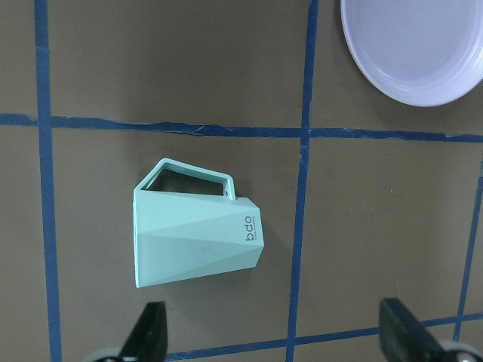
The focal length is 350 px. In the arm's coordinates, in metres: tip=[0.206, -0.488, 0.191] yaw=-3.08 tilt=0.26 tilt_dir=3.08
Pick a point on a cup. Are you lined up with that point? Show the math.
Cup: pixel (193, 237)
Where the gripper would land: (218, 231)
Gap right in the picture ≈ -0.021 m
Gap up in the picture ≈ -0.001 m
Picture right, in the arm's axes = (cos(yaw), sin(yaw)) = (cos(-3.08), sin(-3.08)) = (-0.998, -0.062)
Picture up, in the arm's axes = (-sin(yaw), cos(yaw)) = (0.062, -0.998)
Move = gap right × picture right + gap up × picture up = -0.021 × (-0.998, -0.062) + (-0.001) × (0.062, -0.998) = (0.021, 0.002) m
New position = tip + move = (0.206, -0.488) + (0.021, 0.002) = (0.227, -0.486) m
Distance to move = √(0.021² + 0.002²) = 0.021 m
Lined up (within 0.02 m)? 0.021 ≥ 0.02, so no
